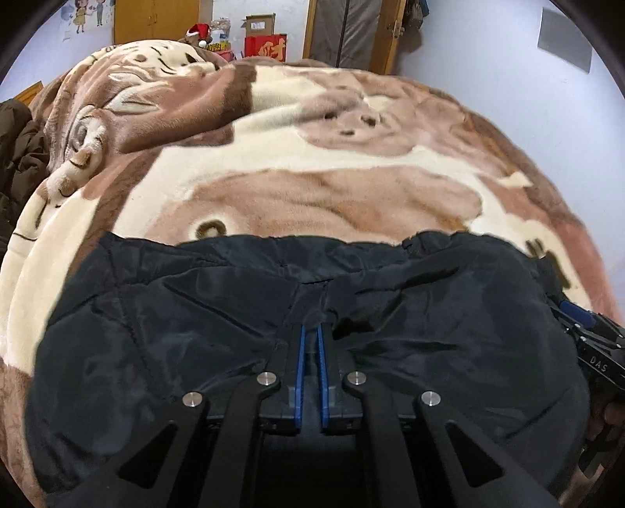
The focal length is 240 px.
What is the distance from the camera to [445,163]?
344mm

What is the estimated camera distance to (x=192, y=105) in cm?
32.1

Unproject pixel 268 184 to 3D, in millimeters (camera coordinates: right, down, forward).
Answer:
(-47, -96, 262)

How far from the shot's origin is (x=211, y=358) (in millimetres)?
106

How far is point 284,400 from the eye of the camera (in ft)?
0.221

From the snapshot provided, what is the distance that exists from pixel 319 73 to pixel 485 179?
45.7 cm

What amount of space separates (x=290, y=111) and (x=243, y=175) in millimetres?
205

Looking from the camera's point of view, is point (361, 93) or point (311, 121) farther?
point (361, 93)

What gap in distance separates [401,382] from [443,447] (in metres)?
0.059

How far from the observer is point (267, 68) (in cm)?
42.6

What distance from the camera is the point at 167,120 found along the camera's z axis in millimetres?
306

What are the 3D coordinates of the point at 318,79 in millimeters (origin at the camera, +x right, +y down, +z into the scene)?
(21, -434, 429)

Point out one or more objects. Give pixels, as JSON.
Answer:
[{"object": "black quilted jacket", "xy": [195, 332]}]

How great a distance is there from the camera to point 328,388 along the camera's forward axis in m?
0.073

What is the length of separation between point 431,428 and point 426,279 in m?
0.113

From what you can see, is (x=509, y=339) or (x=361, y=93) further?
(x=361, y=93)

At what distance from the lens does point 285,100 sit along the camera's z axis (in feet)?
1.241

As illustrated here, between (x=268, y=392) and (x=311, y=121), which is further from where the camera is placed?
(x=311, y=121)
